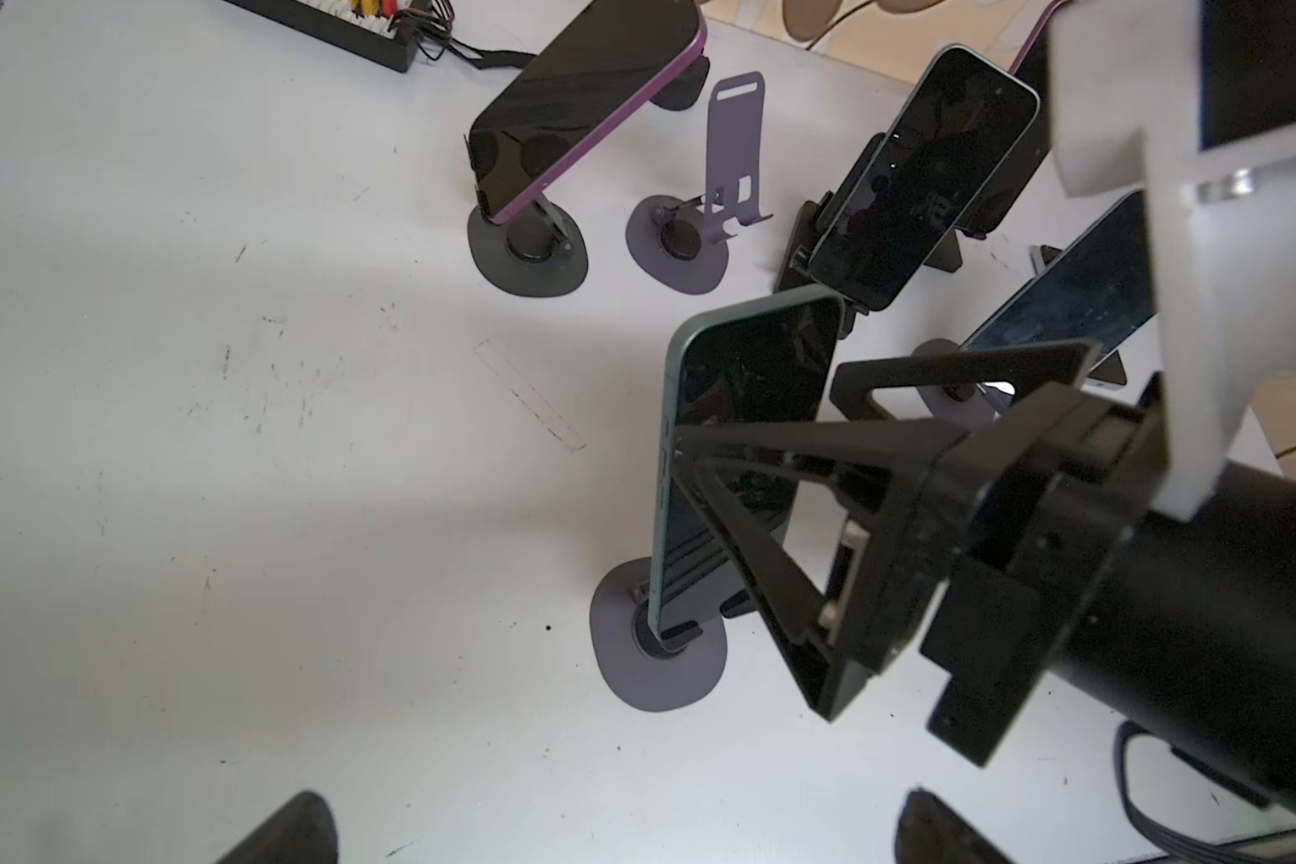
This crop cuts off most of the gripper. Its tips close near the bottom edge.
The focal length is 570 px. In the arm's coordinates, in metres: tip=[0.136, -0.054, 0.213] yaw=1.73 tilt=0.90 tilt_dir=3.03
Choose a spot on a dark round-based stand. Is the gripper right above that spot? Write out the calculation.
Dark round-based stand: pixel (656, 678)
Going straight down, the gripper lands at: (479, 780)
Offset right in the image ≈ 0.094 m
Offset up in the image ≈ 0.048 m
Image right, in the arm's axes = (cos(yaw), sin(yaw)) = (cos(1.73), sin(1.73)) = (-0.159, 0.987)
Image up, in the arm's axes = (-sin(yaw), cos(yaw)) = (-0.987, -0.159)
Move = offset right · image right + offset up · image up = 0.094 · (-0.159, 0.987) + 0.048 · (-0.987, -0.159) = (-0.062, 0.085) m
Target = tip + move = (0.136, -0.054) + (-0.062, 0.085) = (0.074, 0.031) m
Distance to move = √((-0.062)² + 0.085²) = 0.105 m
Lined up (within 0.02 m)? 0.105 ≥ 0.02, so no
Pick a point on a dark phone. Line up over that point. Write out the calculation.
Dark phone: pixel (967, 117)
Going straight down, the gripper lands at: (479, 780)
Offset right in the image ≈ 0.252 m
Offset up in the image ≈ 0.348 m
Image right, in the arm's axes = (cos(yaw), sin(yaw)) = (cos(1.73), sin(1.73)) = (-0.159, 0.987)
Image up, in the arm's axes = (-sin(yaw), cos(yaw)) = (-0.987, -0.159)
Move = offset right · image right + offset up · image up = 0.252 · (-0.159, 0.987) + 0.348 · (-0.987, -0.159) = (-0.384, 0.193) m
Target = tip + move = (0.136, -0.054) + (-0.384, 0.193) = (-0.248, 0.139) m
Distance to move = √((-0.384)² + 0.193²) = 0.430 m
Lined up to begin with (within 0.02 m)? 0.430 ≥ 0.02, so no
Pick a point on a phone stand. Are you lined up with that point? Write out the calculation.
Phone stand: pixel (679, 237)
Going straight down, the gripper lands at: (479, 780)
Offset right in the image ≈ 0.120 m
Offset up in the image ≈ 0.351 m
Image right, in the arm's axes = (cos(yaw), sin(yaw)) = (cos(1.73), sin(1.73)) = (-0.159, 0.987)
Image up, in the arm's axes = (-sin(yaw), cos(yaw)) = (-0.987, -0.159)
Move = offset right · image right + offset up · image up = 0.120 · (-0.159, 0.987) + 0.351 · (-0.987, -0.159) = (-0.366, 0.063) m
Target = tip + move = (0.136, -0.054) + (-0.366, 0.063) = (-0.230, 0.009) m
Distance to move = √((-0.366)² + 0.063²) = 0.371 m
Lined up (within 0.02 m)? 0.371 ≥ 0.02, so no
